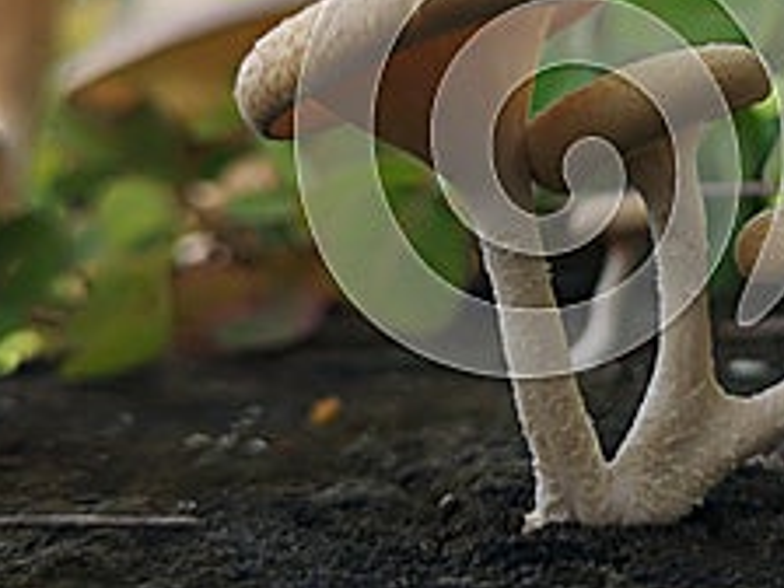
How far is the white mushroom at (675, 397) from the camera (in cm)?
11.1
